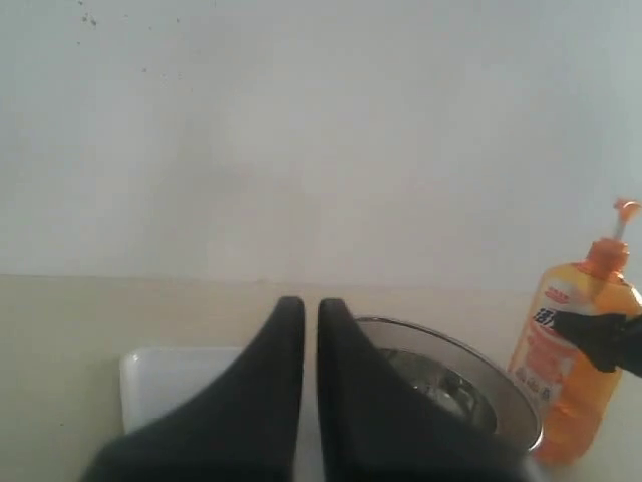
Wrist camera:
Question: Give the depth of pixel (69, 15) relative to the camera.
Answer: Around 58.3 centimeters.

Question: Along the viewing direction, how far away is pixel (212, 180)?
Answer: It's roughly 71.3 centimeters from the lens.

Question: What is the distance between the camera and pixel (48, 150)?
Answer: About 62.9 centimeters from the camera.

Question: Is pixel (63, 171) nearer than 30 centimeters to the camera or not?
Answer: No.

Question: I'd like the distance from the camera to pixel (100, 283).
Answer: I'd say 69.8 centimeters.

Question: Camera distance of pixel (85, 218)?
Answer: Maybe 67.4 centimeters.

